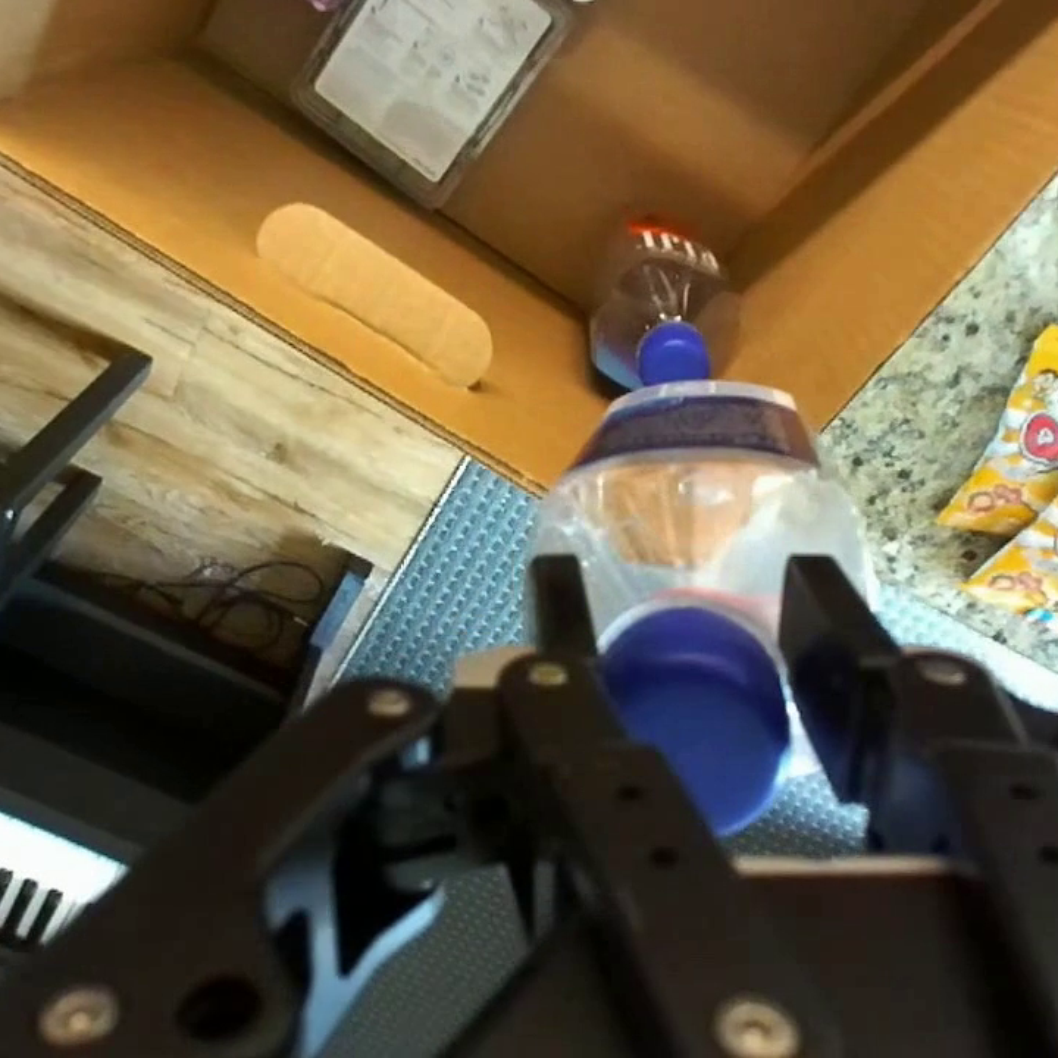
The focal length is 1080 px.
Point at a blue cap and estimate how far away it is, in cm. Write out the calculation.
Location: (689, 673)
Opposite edges: (636, 621), (776, 781)
Size in the image = √((776 − 636)² + (781 − 621)²) = 213 px
Physical size ≈ 3.0 cm
Distance = focal length × physical size ÷ size in the image = 1080 × 3.0 ÷ 213 = 15.2 cm
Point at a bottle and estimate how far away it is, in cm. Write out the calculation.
Location: (663, 325)
Opposite edges: (597, 304), (736, 304)
Size in the image = 736 − 597 = 139 px
Physical size ≈ 6.5 cm
Distance = focal length × physical size ÷ size in the image = 1080 × 6.5 ÷ 139 = 50.5 cm
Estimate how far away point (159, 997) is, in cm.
8.0
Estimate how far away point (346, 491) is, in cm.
167.3
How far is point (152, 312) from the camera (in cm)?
154.5
